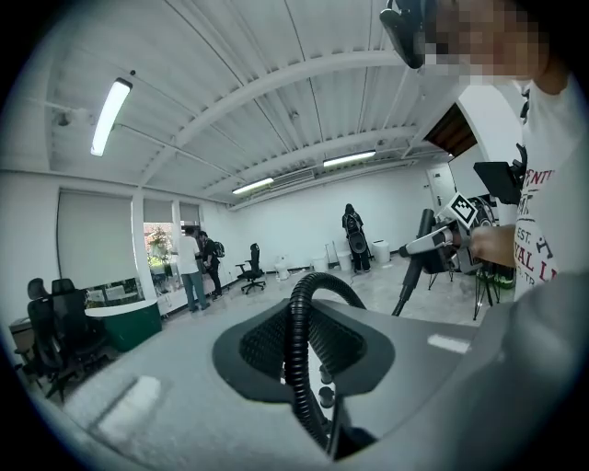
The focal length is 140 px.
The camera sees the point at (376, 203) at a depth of 362.1cm.
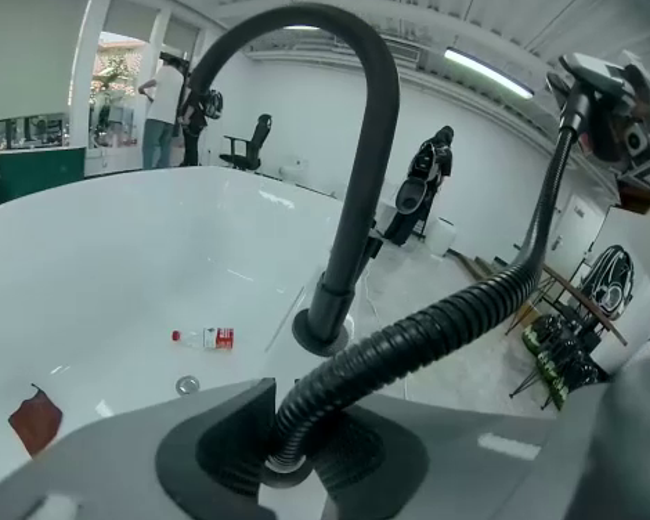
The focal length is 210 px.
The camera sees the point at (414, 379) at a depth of 91.8cm.
